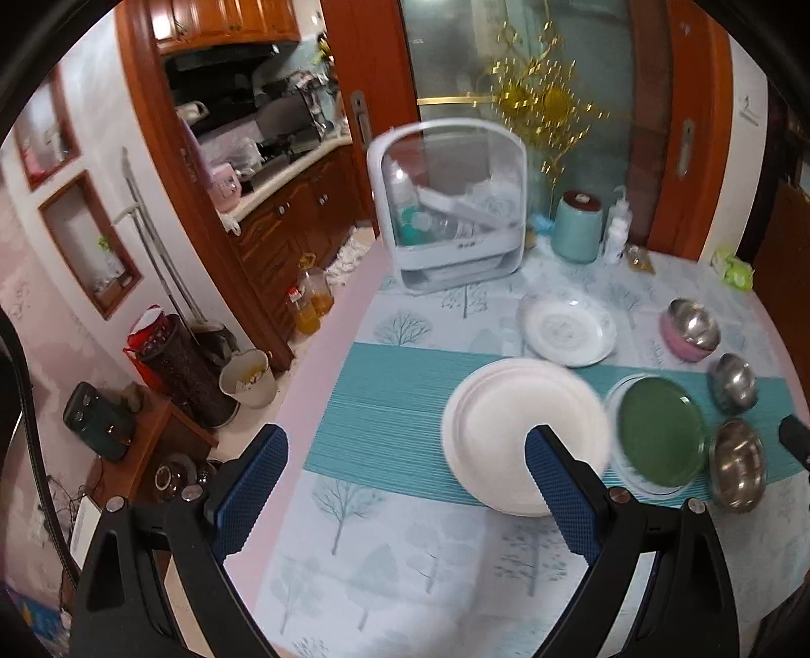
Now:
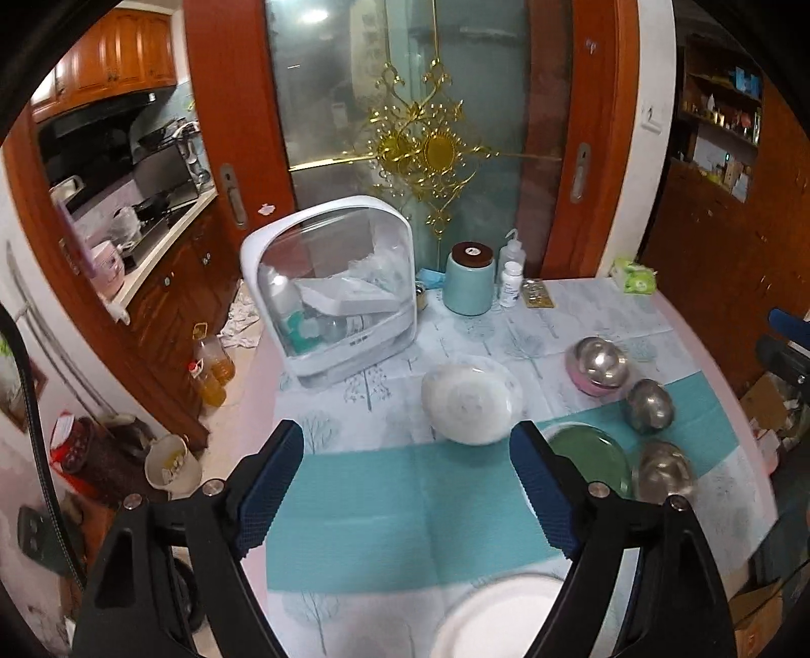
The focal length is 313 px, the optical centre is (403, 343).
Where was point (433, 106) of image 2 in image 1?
[549, 62]
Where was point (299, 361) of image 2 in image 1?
[406, 253]
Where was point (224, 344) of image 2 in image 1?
[328, 281]
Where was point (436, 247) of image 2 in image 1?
[549, 197]
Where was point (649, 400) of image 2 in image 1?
[735, 379]
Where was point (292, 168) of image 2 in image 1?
[420, 102]
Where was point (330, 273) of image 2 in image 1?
[448, 183]
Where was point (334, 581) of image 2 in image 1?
[379, 472]
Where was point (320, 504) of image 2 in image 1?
[392, 391]
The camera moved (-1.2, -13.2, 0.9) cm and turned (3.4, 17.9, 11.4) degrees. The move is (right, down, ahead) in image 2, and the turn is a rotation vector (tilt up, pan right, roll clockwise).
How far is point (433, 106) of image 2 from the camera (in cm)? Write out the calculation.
Match in image 1: (549, 62)
Lens distortion: too large to triangulate
Depth: about 47.3 cm
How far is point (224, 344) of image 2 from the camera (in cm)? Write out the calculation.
Match in image 1: (328, 281)
Lens distortion: too large to triangulate
Depth: about 166.6 cm
